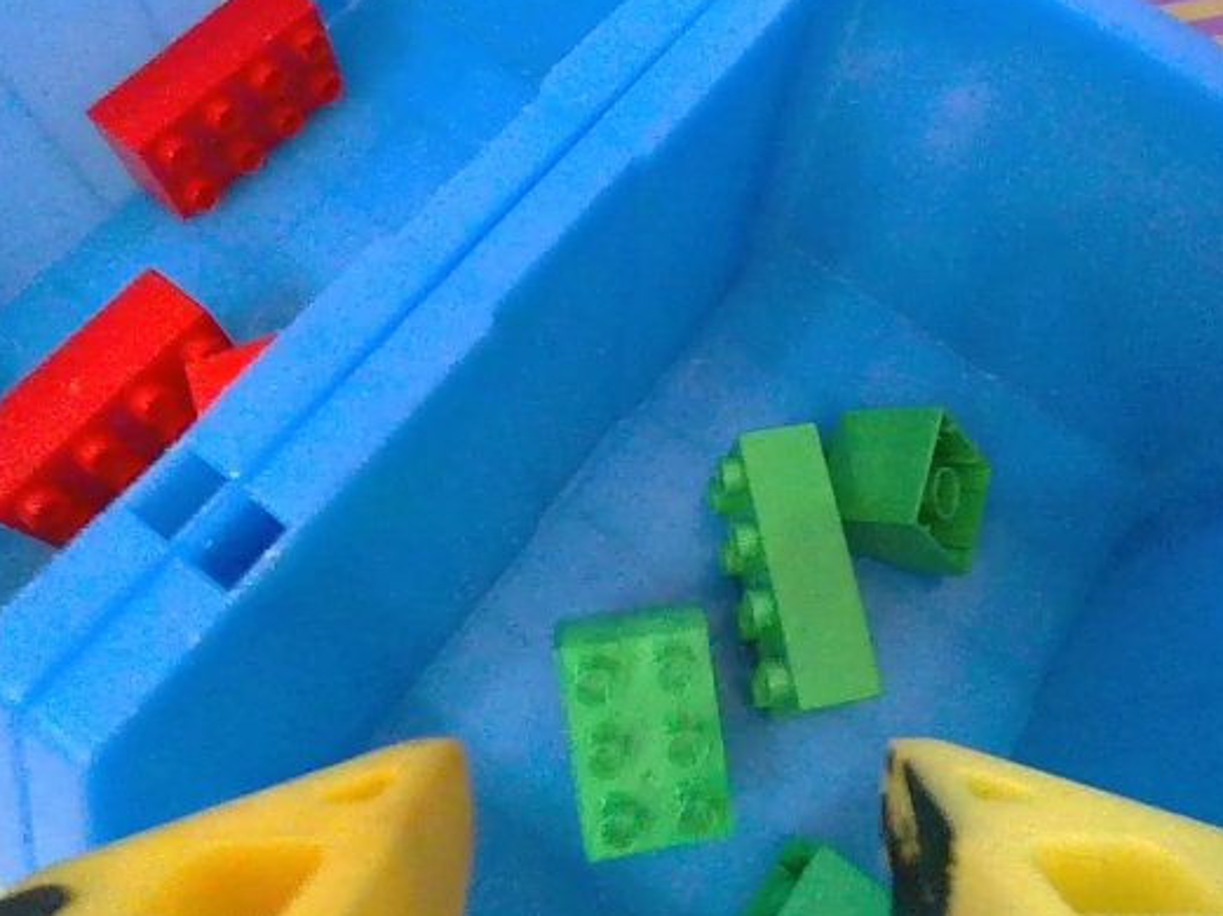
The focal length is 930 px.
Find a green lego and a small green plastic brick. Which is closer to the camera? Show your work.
Green lego: pixel (803, 625), depth ≈ 20.0 cm
Small green plastic brick: pixel (632, 672), depth ≈ 17.8 cm
Compare the depths: 17.8 < 20.0
Closer to the camera: small green plastic brick
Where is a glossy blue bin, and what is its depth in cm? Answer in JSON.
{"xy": [919, 167], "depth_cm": 21.0}
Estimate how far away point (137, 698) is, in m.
0.11
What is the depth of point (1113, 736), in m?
0.18
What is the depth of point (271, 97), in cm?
25.1
